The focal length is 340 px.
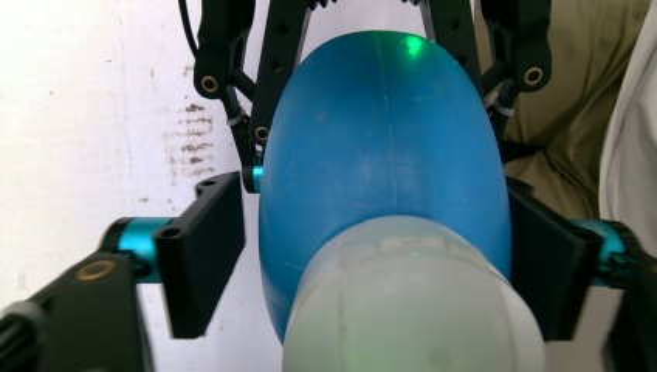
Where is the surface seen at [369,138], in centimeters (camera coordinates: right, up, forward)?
(0.8, 0.9, 6.6)

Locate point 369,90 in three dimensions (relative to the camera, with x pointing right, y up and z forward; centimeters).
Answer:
(0.8, 1.9, 6.9)

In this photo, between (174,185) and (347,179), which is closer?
(347,179)

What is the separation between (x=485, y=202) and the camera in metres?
0.068

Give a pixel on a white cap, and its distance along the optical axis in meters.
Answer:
[411, 309], 0.051 meters

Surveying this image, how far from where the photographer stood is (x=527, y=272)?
79mm

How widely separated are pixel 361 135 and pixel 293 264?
29 millimetres

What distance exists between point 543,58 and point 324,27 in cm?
21.3

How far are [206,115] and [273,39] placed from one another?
0.663ft

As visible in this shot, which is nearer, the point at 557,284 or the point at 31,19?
the point at 557,284

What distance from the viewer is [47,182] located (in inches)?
11.98

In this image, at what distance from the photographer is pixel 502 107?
125 millimetres

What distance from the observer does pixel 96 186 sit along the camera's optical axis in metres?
0.303

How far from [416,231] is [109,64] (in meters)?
0.332

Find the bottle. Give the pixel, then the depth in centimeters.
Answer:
(380, 155), 6.5 centimeters

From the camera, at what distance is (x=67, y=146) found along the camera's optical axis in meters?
0.300

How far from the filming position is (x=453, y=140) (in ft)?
0.222

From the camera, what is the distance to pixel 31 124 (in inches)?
11.77

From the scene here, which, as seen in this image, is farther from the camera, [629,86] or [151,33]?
[629,86]
